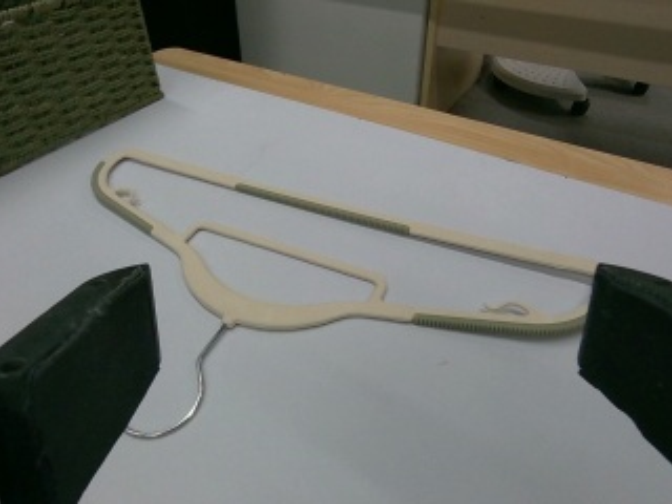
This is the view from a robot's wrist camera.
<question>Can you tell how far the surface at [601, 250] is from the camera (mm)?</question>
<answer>313 mm</answer>
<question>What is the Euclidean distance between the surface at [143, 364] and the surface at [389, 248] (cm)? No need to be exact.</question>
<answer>25 cm</answer>
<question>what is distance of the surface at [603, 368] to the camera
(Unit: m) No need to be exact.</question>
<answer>0.09 m</answer>
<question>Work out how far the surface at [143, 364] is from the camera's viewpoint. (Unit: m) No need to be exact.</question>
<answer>0.08 m</answer>
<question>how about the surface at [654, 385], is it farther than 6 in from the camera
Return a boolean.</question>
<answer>false</answer>
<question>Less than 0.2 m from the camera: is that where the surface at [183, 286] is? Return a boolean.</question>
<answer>false</answer>
